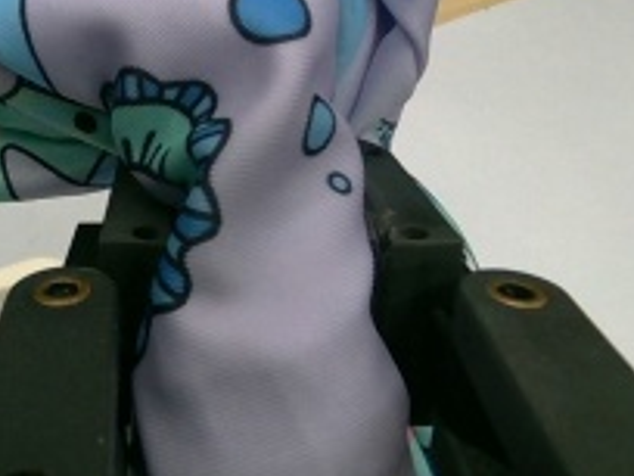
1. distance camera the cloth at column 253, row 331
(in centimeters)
7.6 centimeters
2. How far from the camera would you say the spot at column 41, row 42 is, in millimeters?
81 millimeters
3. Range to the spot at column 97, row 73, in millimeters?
82 millimeters
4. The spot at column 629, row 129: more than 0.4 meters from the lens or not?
Yes
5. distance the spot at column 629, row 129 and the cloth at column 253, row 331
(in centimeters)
50.5 centimeters
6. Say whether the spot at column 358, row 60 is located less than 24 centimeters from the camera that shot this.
Yes
